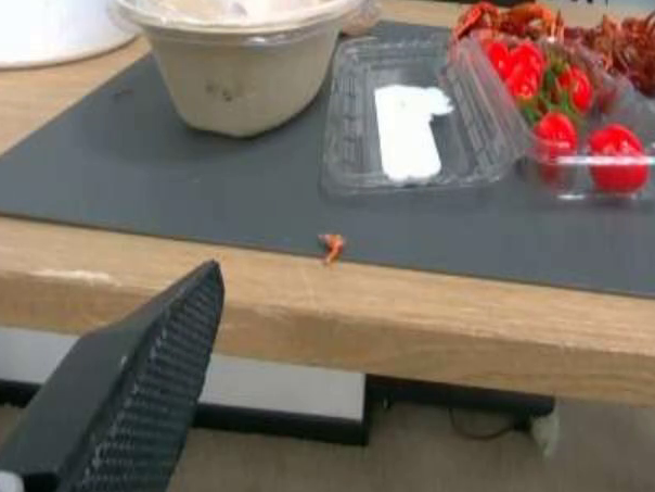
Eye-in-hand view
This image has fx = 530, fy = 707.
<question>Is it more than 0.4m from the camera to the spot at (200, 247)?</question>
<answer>Nope</answer>
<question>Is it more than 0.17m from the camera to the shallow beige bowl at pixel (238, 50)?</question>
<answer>Yep</answer>
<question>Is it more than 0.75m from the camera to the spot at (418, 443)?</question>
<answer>Yep</answer>
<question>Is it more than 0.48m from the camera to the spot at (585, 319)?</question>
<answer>Nope</answer>
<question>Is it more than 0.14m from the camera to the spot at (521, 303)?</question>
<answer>Yep</answer>
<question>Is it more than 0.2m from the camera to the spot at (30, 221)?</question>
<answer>Yep</answer>
